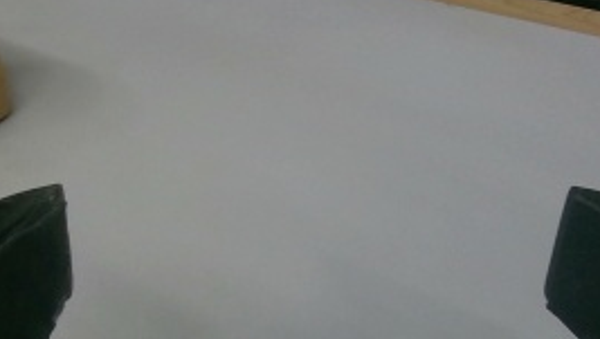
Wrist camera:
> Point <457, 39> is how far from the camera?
32.5 cm
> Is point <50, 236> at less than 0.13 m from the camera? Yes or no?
yes
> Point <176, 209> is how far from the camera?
19.8 cm
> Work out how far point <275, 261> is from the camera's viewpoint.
18.5 cm
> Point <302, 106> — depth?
25.9 cm
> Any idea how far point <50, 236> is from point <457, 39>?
30.3 cm
